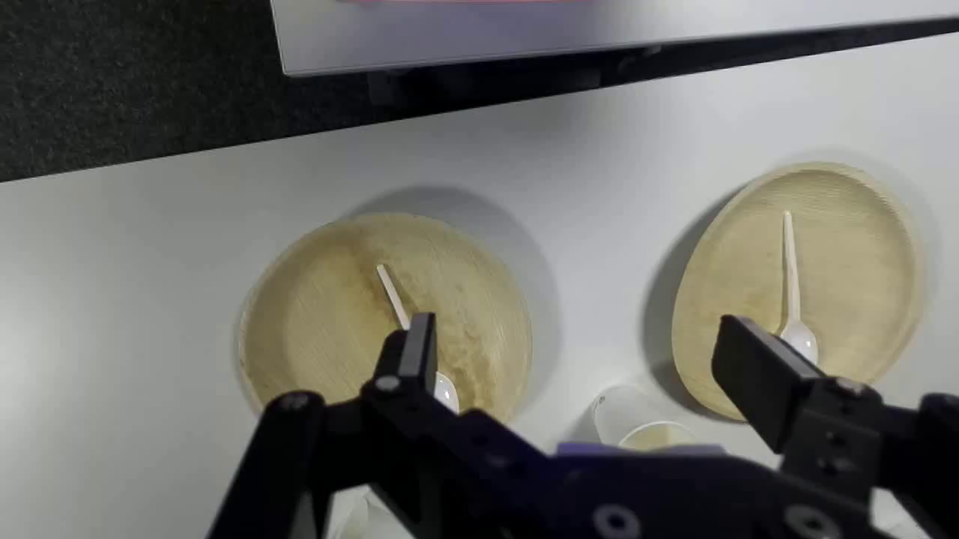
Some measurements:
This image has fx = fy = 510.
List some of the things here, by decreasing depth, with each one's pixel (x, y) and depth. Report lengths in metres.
1. white plastic spoon: [794, 332]; 0.487 m
2. round wooden plate: [860, 258]; 0.480 m
3. white plastic spoon: [445, 391]; 0.464 m
4. round wooden plate: [319, 319]; 0.452 m
5. white cup: [624, 417]; 0.441 m

